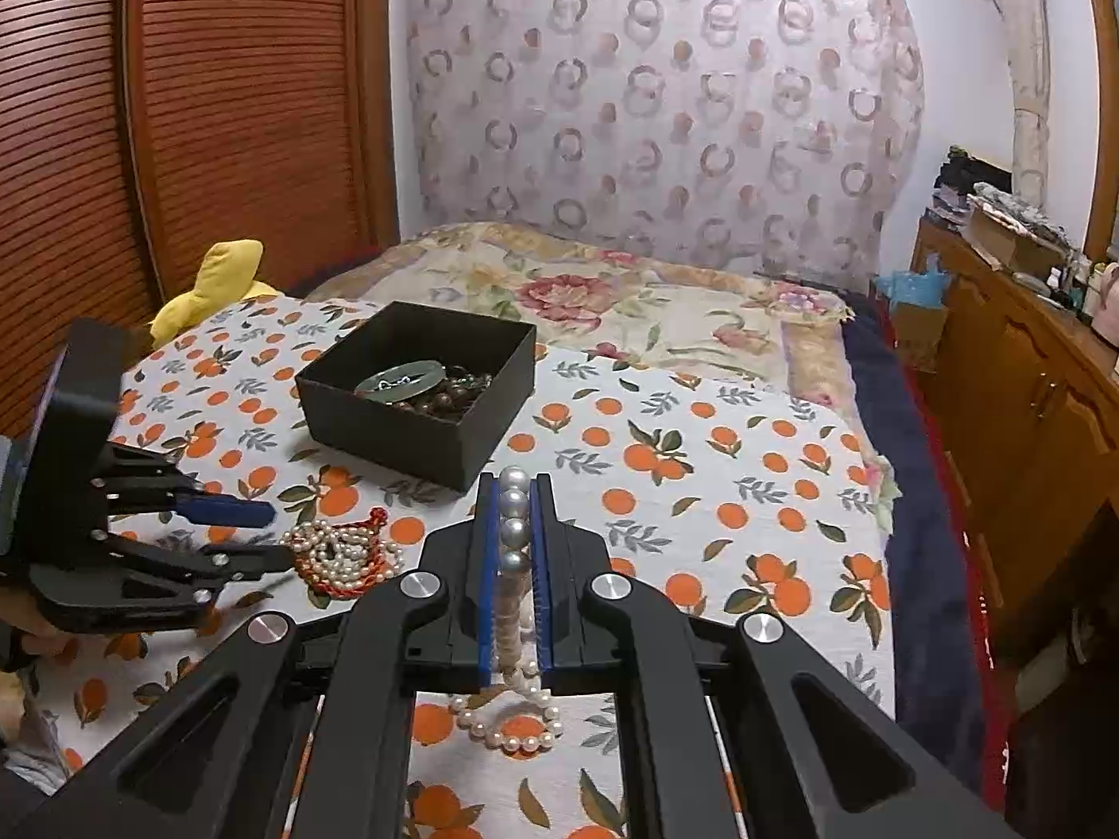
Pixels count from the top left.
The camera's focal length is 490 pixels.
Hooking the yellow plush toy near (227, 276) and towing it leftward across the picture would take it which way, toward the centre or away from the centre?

away from the centre

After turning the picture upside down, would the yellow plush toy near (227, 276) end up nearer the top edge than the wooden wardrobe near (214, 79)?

yes

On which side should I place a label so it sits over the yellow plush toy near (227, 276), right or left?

left

